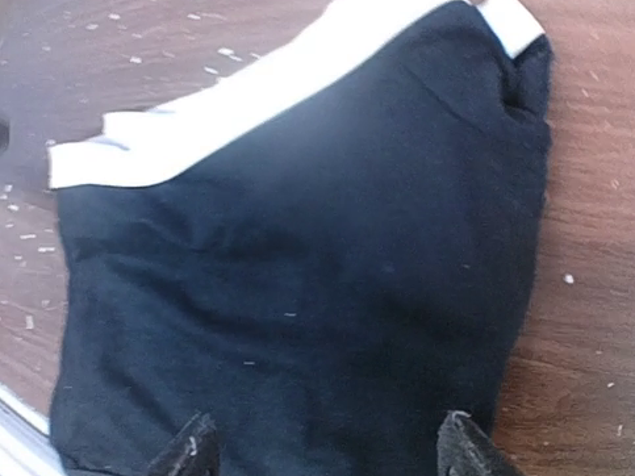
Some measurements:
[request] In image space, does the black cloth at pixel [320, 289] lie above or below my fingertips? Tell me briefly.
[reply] In the picture, the black cloth at pixel [320, 289] is above the fingertips.
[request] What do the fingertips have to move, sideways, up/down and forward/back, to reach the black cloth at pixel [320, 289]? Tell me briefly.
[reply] Approximately 0.002 meters to the left, 0.003 meters up and 0.056 meters forward.
